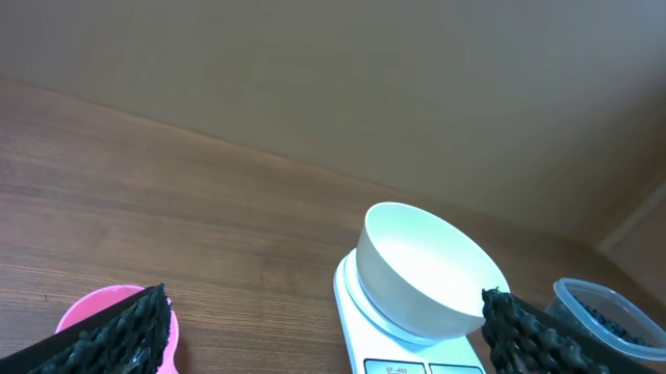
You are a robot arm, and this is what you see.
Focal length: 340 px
Question: Imagine arms parked at each side of the frame. Which arm, right or left, would need to stretch less to reach the scoop near (96, 300)?
Answer: left

Question: Viewing the camera frame correctly, on which side of the gripper is the scoop near (96, 300), left or right?
Answer: left

